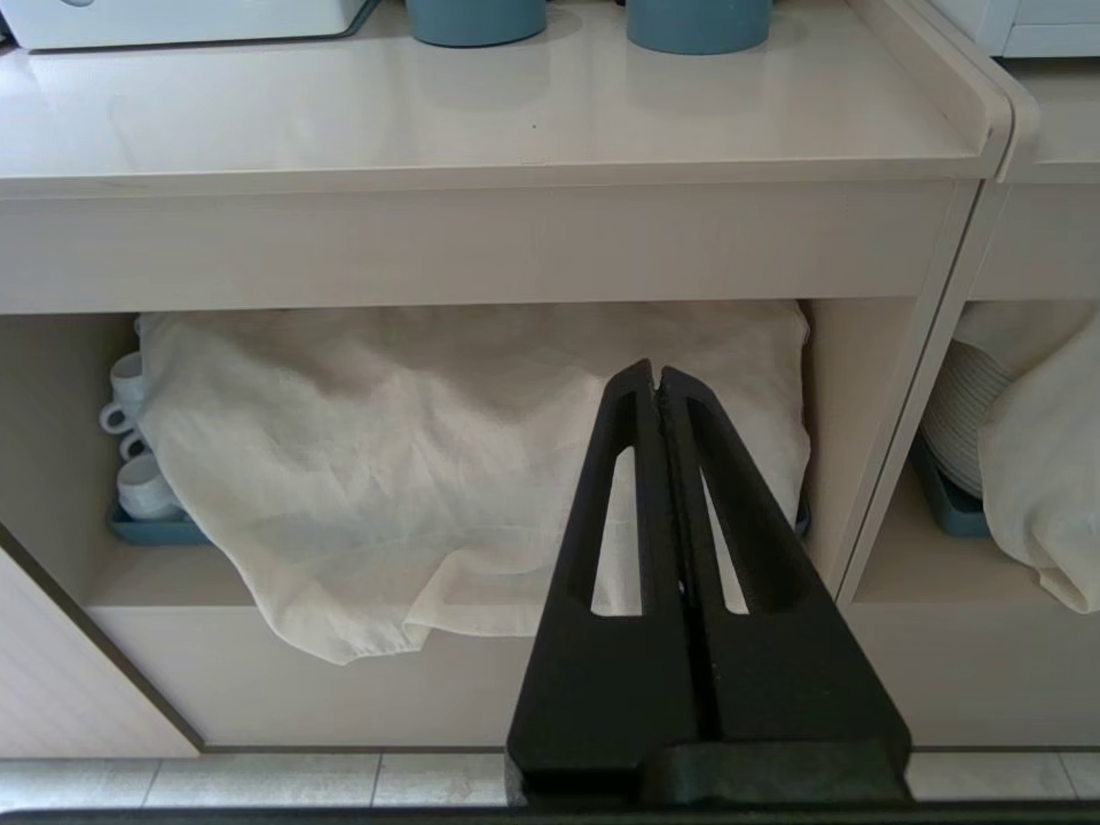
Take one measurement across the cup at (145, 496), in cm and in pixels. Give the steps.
True span ≈ 7.6 cm
Edge pixels: (127, 461), (158, 520)
Apparent span = √((158 - 127)² + (520 - 461)²) = 67 px
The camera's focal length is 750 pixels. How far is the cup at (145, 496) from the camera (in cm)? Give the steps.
Distance from the camera = focal length · true span / apparent span = 750 · 7.6 / 67 = 85.1 cm
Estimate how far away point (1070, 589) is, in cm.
78.5
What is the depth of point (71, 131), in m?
0.515
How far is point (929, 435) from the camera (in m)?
0.895
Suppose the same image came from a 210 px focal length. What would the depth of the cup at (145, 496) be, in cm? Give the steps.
Distance from the camera = focal length · true span / apparent span = 210 · 7.6 / 67 = 23.8 cm
